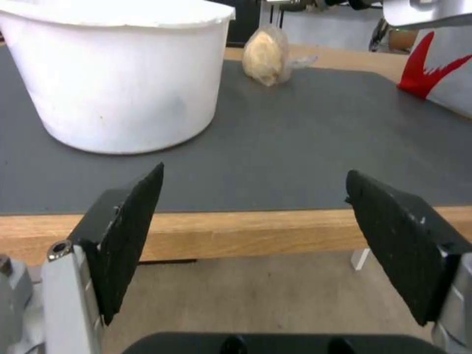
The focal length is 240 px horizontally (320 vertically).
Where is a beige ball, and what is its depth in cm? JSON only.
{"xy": [265, 56], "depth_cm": 41.0}
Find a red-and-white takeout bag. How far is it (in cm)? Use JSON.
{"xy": [438, 74], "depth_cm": 40.8}
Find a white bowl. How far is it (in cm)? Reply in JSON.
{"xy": [117, 74], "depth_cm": 18.2}
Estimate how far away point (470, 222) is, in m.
0.216
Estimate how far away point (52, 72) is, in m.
0.181
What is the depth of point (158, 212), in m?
0.183
